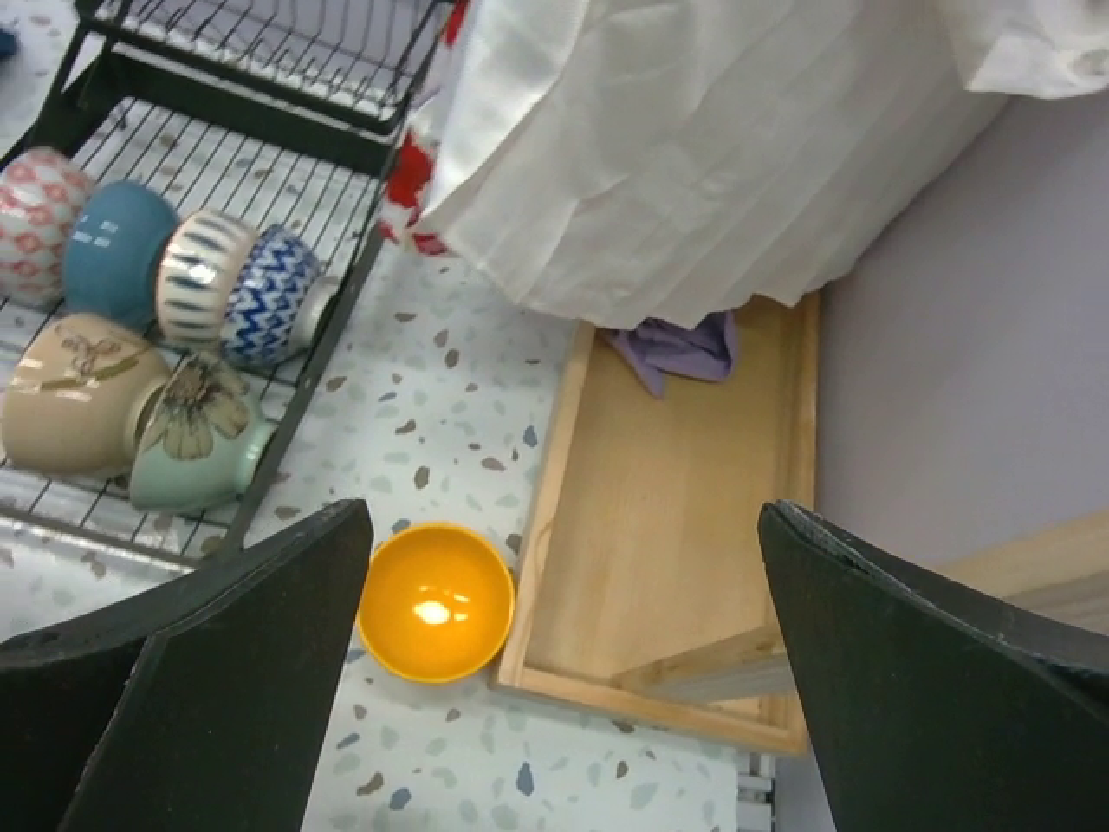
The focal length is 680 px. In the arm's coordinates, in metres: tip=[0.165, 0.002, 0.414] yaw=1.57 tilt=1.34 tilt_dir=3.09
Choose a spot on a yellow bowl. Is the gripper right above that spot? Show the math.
Yellow bowl: pixel (437, 605)
Going straight down, the gripper lands at: (452, 681)
Offset right in the picture ≈ -0.013 m
Offset up in the picture ≈ 0.057 m
Picture right, in the arm's axes = (cos(yaw), sin(yaw)) = (cos(1.57), sin(1.57)) = (0.001, 1.000)
Picture up, in the arm's axes = (-sin(yaw), cos(yaw)) = (-1.000, 0.001)
Move = offset right × picture right + offset up × picture up = -0.013 × (0.001, 1.000) + 0.057 × (-1.000, 0.001) = (-0.057, -0.013) m
Goal = tip + move = (0.165, 0.002) + (-0.057, -0.013) = (0.108, -0.011) m
Distance to move = √((-0.057)² + (-0.013)²) = 0.058 m
Lined up (within 0.02 m)? 0.058 ≥ 0.02, so no
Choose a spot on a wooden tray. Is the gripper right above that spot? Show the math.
Wooden tray: pixel (642, 559)
Going straight down, the gripper lands at: (452, 681)
Offset right in the picture ≈ 0.156 m
Offset up in the picture ≈ 0.108 m
Picture right, in the arm's axes = (cos(yaw), sin(yaw)) = (cos(1.57), sin(1.57)) = (0.001, 1.000)
Picture up, in the arm's axes = (-sin(yaw), cos(yaw)) = (-1.000, 0.001)
Move = offset right × picture right + offset up × picture up = 0.156 × (0.001, 1.000) + 0.108 × (-1.000, 0.001) = (-0.108, 0.156) m
Goal = tip + move = (0.165, 0.002) + (-0.108, 0.156) = (0.057, 0.158) m
Distance to move = √((-0.108)² + 0.156²) = 0.190 m
Lined up (within 0.02 m)? 0.190 ≥ 0.02, so no
